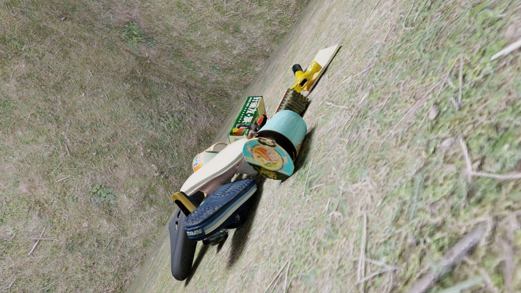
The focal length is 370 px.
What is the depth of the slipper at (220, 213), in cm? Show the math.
Opposite edges: (185, 218), (256, 191)
True size across the line of sight ≈ 17.0 cm
Size in the image = √((256 - 185)² + (218 - 191)²) = 76 px
Distance from the camera = focal length × true size / size in the image = 370 × 17.0 / 76 = 82.8 cm
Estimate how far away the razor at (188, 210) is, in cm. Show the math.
Opposite edges: (171, 195), (222, 241)
True size across the line of sight ≈ 17.0 cm
Size in the image = √((222 - 171)² + (241 - 195)²) = 69 px
Distance from the camera = focal length × true size / size in the image = 370 × 17.0 / 69 = 91.2 cm
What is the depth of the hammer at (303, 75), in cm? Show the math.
Opposite edges: (292, 68), (321, 68)
True size across the line of sight ≈ 9.0 cm
Size in the image = 321 - 292 = 29 px
Distance from the camera = focal length × true size / size in the image = 370 × 9.0 / 29 = 114.8 cm
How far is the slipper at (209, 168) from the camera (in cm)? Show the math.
Opposite edges: (183, 192), (247, 140)
True size across the line of sight ≈ 21.5 cm
Size in the image = √((247 - 183)² + (192 - 140)²) = 82 px
Distance from the camera = focal length × true size / size in the image = 370 × 21.5 / 82 = 97.0 cm
